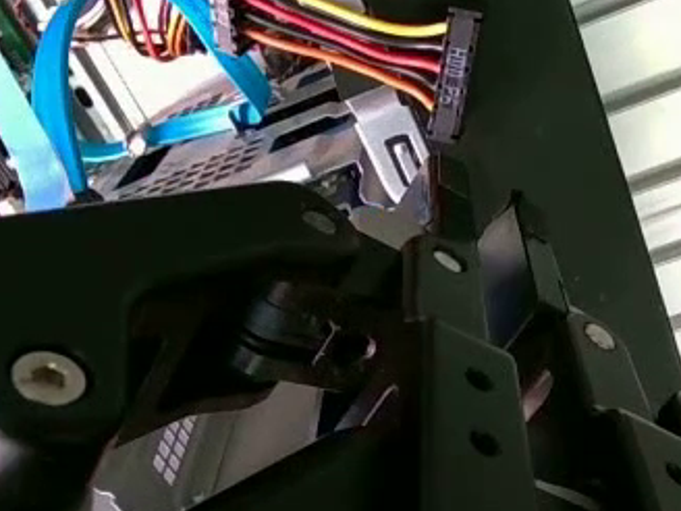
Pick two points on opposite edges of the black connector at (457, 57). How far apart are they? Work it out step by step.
Real span: about 2.5 cm
Opposite edges: (442, 144), (466, 9)
Apparent span = sqrt((466 - 442)^2 + (144 - 9)^2) = 137 px
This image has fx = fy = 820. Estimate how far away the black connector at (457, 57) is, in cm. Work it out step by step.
Depth = focal length * real span / apparent span = 820 * 2.5 / 137 = 15.0 cm
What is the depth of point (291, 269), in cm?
10.5
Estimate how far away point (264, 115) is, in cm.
26.0
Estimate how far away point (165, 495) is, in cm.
26.5
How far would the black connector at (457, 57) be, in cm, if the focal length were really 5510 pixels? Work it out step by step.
Depth = focal length * real span / apparent span = 5510 * 2.5 / 137 = 100.5 cm
